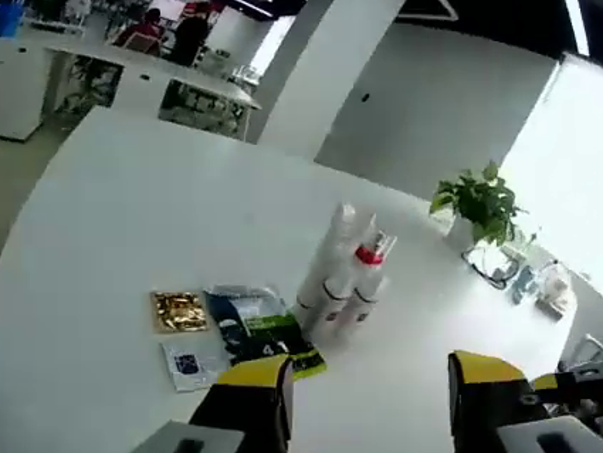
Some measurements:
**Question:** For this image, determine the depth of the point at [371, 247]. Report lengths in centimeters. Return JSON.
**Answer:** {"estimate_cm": 37.1}

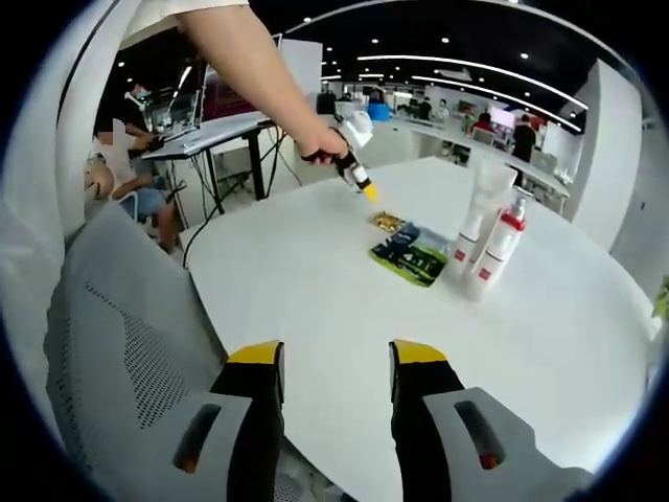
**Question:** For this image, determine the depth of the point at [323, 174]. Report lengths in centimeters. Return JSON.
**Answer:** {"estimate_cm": 274.4}

